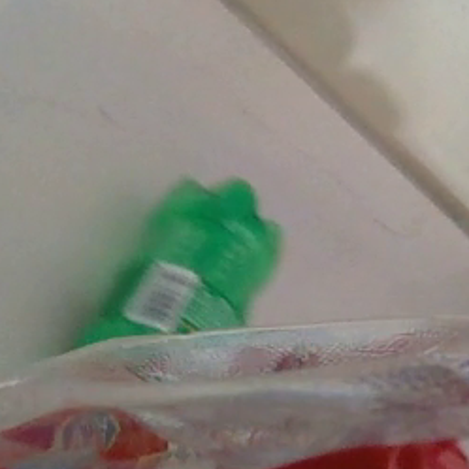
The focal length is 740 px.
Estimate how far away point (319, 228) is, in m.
0.47
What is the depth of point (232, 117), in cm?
44.2
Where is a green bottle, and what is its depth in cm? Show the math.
Position in the image: (204, 262)
Edge pixels: (140, 251), (248, 312)
Apparent size = √((248 − 140)² + (312 − 251)²) = 124 px
Physical size ≈ 5.1 cm
Distance from the camera = focal length × physical size / apparent size = 740 × 5.1 / 124 = 30.4 cm
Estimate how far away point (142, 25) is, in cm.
40.6
